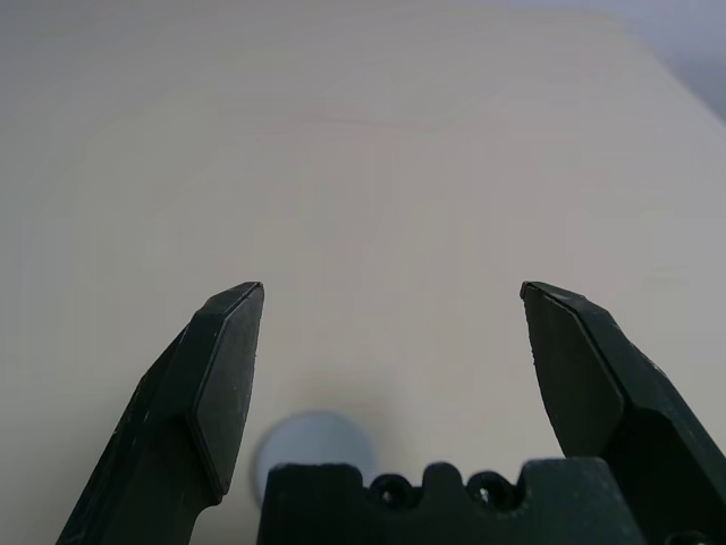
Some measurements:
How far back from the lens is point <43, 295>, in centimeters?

25.3 cm

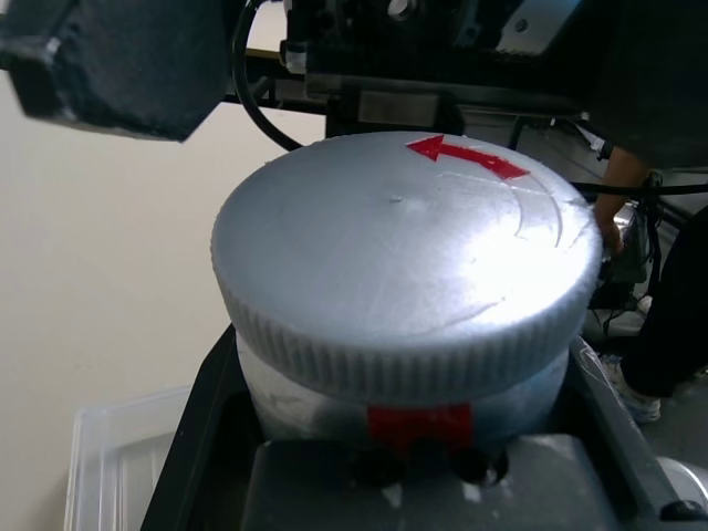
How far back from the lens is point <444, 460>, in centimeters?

6.1 cm

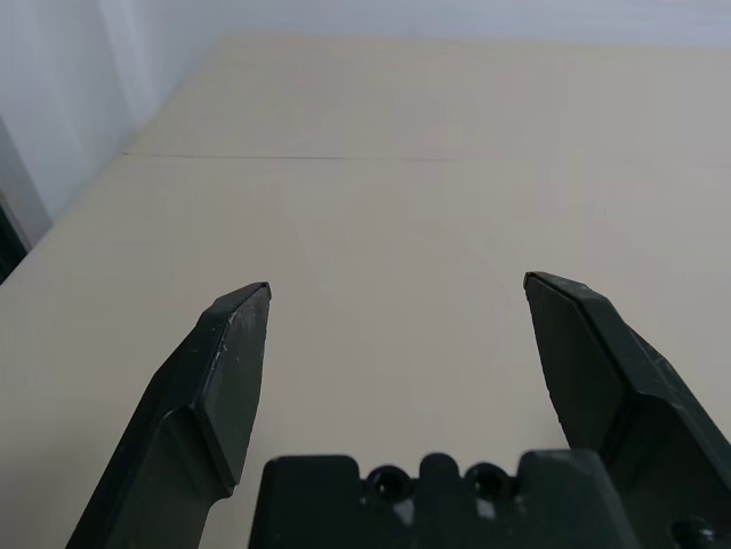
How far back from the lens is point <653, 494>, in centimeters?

7.4 cm

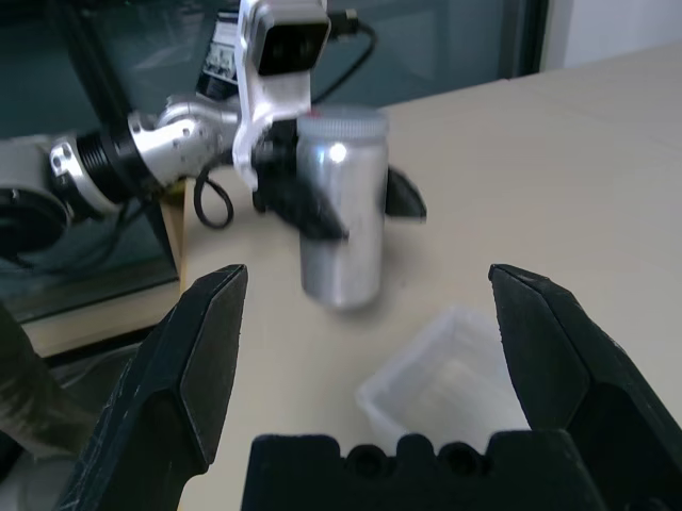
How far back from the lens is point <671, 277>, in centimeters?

33.7 cm

